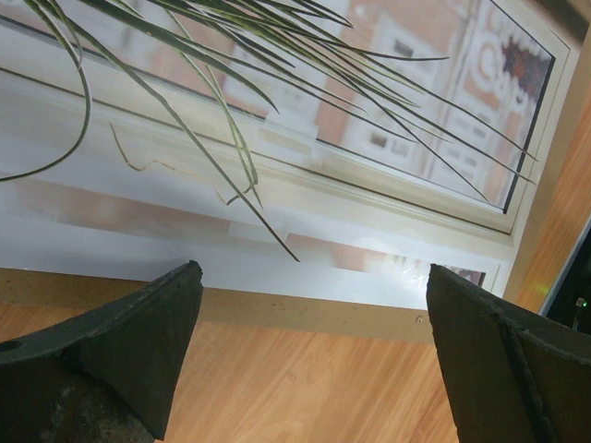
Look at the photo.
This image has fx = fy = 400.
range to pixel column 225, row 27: 141 millimetres
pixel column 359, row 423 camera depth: 225 millimetres
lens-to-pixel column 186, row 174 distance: 146 millimetres
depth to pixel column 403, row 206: 201 millimetres
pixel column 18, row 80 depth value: 117 millimetres
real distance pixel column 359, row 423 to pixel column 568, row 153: 236 millimetres
